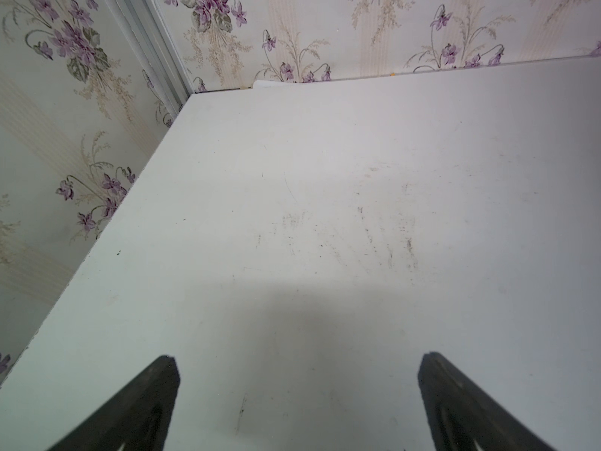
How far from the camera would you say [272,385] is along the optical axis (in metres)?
0.166

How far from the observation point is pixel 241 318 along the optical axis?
0.195 meters

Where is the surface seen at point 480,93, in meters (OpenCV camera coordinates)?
(0.234, -0.160, 0.324)

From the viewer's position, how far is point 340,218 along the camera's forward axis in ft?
0.771

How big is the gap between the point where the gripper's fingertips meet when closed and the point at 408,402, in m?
0.097

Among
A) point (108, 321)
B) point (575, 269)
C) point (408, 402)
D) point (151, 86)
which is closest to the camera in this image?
point (408, 402)

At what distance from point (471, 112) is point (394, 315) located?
265 mm

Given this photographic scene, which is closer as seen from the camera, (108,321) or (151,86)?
(108,321)

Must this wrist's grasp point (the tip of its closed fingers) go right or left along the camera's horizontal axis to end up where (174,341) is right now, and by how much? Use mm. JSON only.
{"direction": "left", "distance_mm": 97}

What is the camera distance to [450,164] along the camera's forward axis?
0.254 metres

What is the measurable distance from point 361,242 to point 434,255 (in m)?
0.056

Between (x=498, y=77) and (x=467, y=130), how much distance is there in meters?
0.133

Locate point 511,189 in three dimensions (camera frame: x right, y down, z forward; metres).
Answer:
(0.190, -0.030, 0.226)

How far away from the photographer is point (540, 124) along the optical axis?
27.0 cm

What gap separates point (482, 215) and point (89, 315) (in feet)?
1.147

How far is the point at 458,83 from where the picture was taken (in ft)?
1.138

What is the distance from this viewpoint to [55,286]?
26.4 centimetres

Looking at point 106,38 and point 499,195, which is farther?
point 106,38

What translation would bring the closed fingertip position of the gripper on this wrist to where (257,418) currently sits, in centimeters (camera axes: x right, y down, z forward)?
(-2.7, 6.3, 6.2)

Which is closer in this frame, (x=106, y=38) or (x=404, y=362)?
(x=404, y=362)

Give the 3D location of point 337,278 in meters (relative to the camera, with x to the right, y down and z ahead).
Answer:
(0.030, 0.039, 0.202)

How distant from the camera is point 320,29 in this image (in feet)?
1.163

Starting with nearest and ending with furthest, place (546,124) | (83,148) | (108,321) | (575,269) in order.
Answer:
(575,269)
(108,321)
(546,124)
(83,148)

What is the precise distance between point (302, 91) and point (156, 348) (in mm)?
371

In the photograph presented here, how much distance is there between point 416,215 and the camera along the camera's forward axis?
224 mm

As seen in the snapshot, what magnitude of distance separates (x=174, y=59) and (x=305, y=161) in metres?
0.296

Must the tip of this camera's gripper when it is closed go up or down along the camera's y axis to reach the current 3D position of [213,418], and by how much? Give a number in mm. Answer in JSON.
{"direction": "down", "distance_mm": 65}
